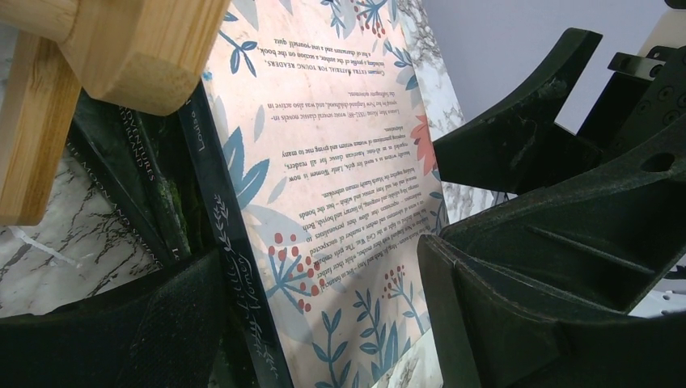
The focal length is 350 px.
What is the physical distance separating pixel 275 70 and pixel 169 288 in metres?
0.085

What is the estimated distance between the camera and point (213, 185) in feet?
0.385

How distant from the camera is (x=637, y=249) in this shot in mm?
138

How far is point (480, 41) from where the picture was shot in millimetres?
564

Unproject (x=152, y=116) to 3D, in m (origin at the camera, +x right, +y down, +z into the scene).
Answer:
(-0.077, -0.032, 0.139)

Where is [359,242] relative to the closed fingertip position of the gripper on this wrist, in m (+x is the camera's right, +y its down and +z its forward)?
(0.013, 0.000, -0.001)

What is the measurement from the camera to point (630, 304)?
0.138 metres

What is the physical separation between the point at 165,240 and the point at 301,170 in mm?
65

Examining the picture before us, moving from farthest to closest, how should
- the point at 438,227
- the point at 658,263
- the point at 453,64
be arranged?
the point at 453,64
the point at 438,227
the point at 658,263

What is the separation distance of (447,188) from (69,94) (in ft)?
1.409

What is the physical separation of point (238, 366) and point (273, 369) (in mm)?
37

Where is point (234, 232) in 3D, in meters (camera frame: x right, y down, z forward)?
(-0.037, 0.011, 0.117)

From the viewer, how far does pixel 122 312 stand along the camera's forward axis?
70 mm

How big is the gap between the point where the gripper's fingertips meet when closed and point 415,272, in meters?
0.049

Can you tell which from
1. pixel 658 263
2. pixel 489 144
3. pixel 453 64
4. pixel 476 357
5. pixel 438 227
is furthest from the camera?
pixel 453 64

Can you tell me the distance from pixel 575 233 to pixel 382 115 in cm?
9.7

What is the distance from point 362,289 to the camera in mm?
144

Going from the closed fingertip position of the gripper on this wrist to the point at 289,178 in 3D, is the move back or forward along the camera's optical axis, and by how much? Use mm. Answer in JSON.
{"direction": "back", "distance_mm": 21}

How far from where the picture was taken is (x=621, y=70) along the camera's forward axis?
178 millimetres

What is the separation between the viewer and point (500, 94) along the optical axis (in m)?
0.589

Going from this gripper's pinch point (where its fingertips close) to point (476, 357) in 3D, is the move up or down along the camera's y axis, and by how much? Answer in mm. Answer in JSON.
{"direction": "down", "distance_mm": 22}

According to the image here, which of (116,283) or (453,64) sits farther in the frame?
(453,64)

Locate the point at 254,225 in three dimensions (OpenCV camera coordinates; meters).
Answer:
(-0.030, 0.009, 0.115)

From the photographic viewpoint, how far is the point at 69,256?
0.435 ft

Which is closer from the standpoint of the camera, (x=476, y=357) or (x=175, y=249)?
(x=476, y=357)

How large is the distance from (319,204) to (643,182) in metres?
0.115

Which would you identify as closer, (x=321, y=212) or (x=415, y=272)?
(x=321, y=212)
